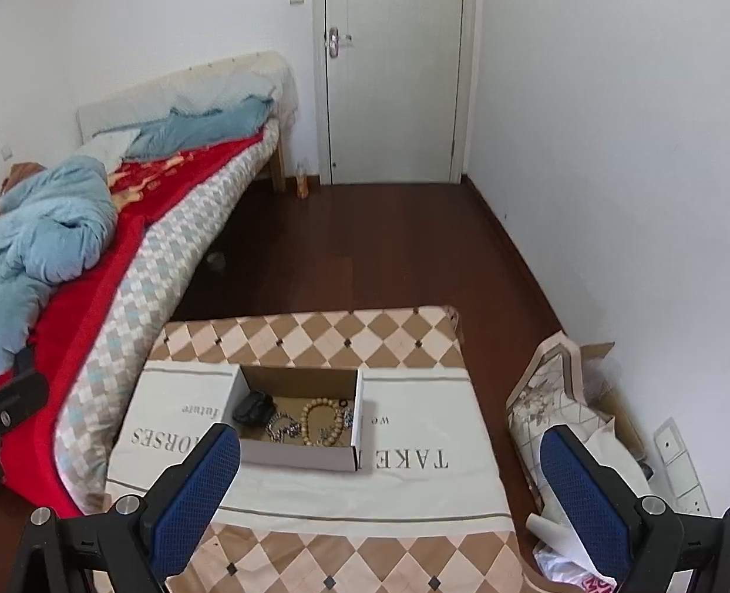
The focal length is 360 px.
**Range to the spot at pixel (202, 306) in meters?**
1.402 m.

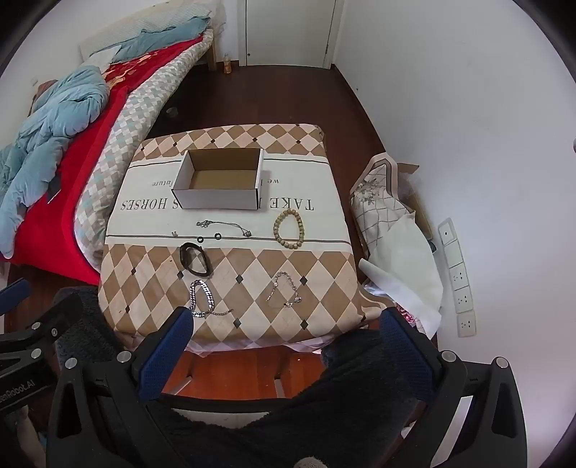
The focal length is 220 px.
**Range to the spot at pixel (468, 194) in meters?**
0.565 m.

